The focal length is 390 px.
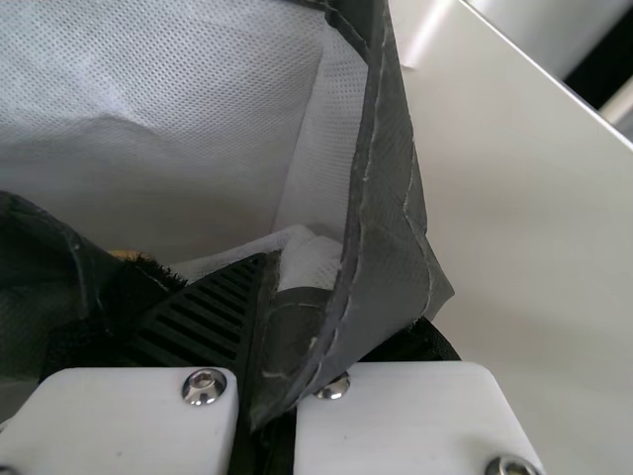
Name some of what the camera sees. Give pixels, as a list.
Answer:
- bag (381, 237)

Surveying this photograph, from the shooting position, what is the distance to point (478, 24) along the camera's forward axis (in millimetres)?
204

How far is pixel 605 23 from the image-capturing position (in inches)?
22.21

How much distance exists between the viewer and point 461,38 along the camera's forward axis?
0.702 feet

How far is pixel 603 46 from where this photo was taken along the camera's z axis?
58.6 cm

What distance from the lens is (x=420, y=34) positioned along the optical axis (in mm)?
229

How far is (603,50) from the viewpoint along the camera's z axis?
585mm
